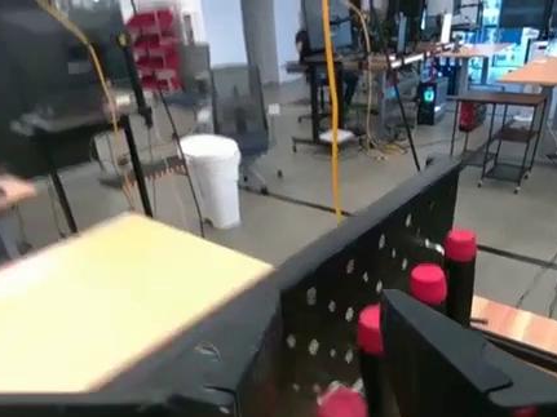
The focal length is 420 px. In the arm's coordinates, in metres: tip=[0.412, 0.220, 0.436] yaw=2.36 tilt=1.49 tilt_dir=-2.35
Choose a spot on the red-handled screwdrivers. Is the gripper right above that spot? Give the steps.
Red-handled screwdrivers: pixel (425, 280)
Going straight down, the gripper lands: below the image
Error right in the image ≈ 0.038 m
Error up in the image ≈ 0.050 m
Image right, in the arm's axes = (cos(yaw), sin(yaw)) = (cos(2.36), sin(2.36)) = (-0.710, 0.704)
Image up, in the arm's axes = (-sin(yaw), cos(yaw)) = (-0.704, -0.710)
Move = error right · image right + error up · image up = 0.038 · (-0.710, 0.704) + 0.050 · (-0.704, -0.710) = (-0.062, -0.009) m
Target = tip + move = (0.412, 0.220) + (-0.062, -0.009) = (0.350, 0.211) m
Distance to move = √((-0.062)² + (-0.009)²) = 0.063 m
Lined up (within 0.02 m)? 0.063 ≥ 0.02, so no
